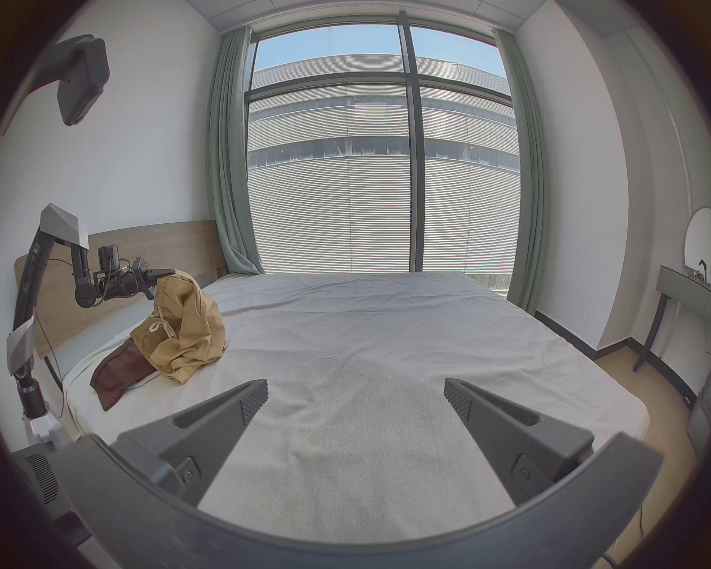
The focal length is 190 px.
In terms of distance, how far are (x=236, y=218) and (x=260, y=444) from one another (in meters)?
1.531

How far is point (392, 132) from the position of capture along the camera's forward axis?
127.7 cm

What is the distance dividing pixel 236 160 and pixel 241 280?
36.89 inches

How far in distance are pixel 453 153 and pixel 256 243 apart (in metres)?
1.734

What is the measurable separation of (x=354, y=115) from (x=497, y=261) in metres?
1.715

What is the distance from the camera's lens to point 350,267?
158.4 cm

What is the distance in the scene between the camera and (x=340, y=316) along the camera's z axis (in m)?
0.773

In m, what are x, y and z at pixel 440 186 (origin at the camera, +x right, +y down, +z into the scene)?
(0.662, -0.759, 1.304)

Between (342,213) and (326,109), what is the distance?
0.912 metres

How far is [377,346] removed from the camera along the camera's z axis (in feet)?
1.874

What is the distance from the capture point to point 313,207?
56.46 inches

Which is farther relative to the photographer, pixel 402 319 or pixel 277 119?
pixel 277 119

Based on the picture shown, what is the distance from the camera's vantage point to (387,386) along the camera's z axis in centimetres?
41.4

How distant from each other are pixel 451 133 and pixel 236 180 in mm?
1735

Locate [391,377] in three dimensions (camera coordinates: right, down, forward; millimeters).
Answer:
(91, 229, 441)

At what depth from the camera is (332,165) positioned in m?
1.348

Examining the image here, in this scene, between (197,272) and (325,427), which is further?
(197,272)

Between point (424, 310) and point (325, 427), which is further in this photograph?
point (424, 310)

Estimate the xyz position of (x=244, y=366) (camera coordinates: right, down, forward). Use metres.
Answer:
(-0.319, 0.236, 0.481)

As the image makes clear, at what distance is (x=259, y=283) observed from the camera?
4.082 ft

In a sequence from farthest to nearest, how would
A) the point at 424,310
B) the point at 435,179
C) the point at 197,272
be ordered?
the point at 435,179 → the point at 197,272 → the point at 424,310

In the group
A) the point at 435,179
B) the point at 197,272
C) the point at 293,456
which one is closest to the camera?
the point at 293,456

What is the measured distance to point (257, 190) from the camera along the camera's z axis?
4.503ft
